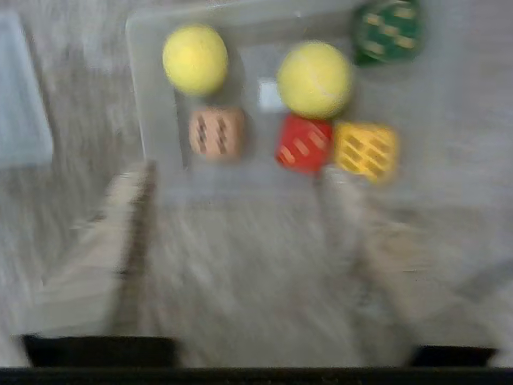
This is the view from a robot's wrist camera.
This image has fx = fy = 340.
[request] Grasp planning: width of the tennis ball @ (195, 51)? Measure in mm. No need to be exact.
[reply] 61 millimetres
